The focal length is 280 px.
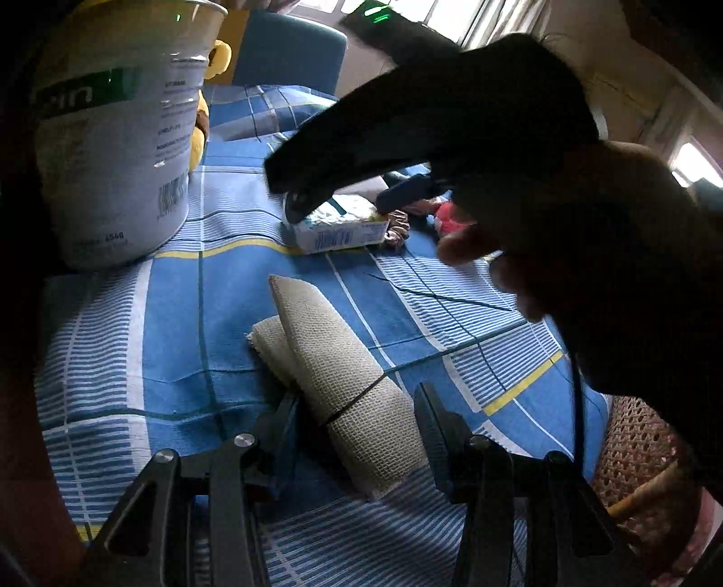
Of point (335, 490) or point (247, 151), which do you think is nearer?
point (335, 490)

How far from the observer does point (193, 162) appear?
0.200 m

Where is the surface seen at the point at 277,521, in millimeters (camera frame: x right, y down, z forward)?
(-30, 76, 78)

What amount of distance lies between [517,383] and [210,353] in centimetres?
20.1

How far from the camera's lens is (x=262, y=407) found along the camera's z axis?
108 mm

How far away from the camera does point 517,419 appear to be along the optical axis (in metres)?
0.155

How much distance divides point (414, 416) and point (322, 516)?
5.7 centimetres

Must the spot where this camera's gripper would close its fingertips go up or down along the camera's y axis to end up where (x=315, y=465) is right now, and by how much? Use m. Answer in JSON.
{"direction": "down", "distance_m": 0.027}

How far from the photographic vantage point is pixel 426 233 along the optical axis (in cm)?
30.1

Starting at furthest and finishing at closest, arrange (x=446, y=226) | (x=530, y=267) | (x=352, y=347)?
(x=446, y=226) > (x=352, y=347) > (x=530, y=267)

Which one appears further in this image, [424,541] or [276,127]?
[276,127]

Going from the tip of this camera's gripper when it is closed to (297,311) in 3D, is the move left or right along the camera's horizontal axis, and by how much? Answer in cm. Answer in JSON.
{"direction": "left", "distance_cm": 2.6}

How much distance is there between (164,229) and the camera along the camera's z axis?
0.149 meters

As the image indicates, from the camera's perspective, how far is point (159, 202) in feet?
0.432

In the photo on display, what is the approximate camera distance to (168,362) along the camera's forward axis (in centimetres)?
10.4

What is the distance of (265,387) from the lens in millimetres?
116

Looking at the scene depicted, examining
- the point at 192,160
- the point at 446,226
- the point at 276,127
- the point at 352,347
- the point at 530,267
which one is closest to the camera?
the point at 530,267

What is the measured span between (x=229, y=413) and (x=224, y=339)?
0.129 feet

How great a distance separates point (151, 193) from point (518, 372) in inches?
11.23

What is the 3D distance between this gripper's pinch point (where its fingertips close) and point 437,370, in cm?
5.7

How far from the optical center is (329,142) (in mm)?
82

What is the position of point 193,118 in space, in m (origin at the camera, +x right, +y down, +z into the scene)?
(-0.109, -0.130, 0.123)

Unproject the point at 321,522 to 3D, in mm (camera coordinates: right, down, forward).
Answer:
(-14, 79, 84)

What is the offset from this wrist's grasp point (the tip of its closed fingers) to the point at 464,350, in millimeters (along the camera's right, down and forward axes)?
(74, -11, 53)

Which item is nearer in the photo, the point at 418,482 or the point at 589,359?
the point at 589,359

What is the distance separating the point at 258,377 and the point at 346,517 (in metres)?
0.072
